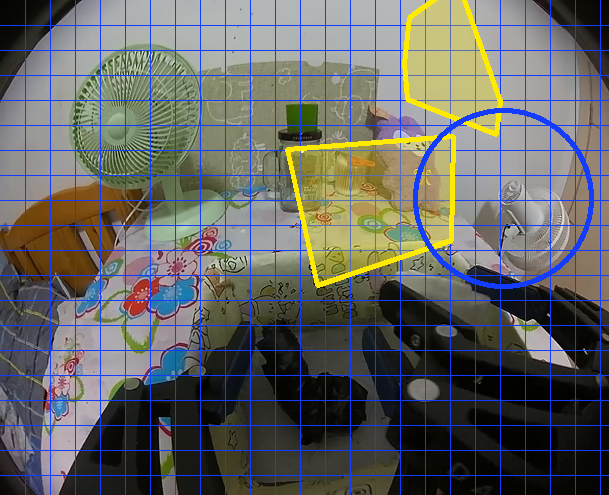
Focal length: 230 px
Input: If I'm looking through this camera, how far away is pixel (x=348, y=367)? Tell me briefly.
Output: Roughly 7.4 in from the viewpoint.
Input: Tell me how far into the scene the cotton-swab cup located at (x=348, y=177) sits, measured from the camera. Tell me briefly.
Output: Somewhere near 17.2 in.
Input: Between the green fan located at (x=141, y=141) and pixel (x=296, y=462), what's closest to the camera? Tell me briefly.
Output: Closer: pixel (x=296, y=462)
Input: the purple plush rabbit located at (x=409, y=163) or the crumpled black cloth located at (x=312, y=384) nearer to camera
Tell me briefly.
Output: I'd say the crumpled black cloth.
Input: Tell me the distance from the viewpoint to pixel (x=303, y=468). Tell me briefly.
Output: About 4.9 in.
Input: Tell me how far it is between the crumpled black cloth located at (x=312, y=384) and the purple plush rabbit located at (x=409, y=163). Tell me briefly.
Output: ~16.4 in
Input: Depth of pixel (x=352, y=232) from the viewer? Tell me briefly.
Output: I'd say 14.1 in.
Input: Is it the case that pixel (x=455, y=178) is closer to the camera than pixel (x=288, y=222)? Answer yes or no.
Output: no
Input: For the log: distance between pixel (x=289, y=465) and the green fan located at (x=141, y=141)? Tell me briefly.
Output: roughly 14.5 in
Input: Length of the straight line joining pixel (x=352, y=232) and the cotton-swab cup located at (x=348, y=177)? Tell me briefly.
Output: That's roughly 5.8 in.
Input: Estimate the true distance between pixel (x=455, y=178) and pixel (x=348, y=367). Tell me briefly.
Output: Roughly 24.8 in.
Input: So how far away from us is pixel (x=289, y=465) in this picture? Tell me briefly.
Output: 5.0 in, roughly.
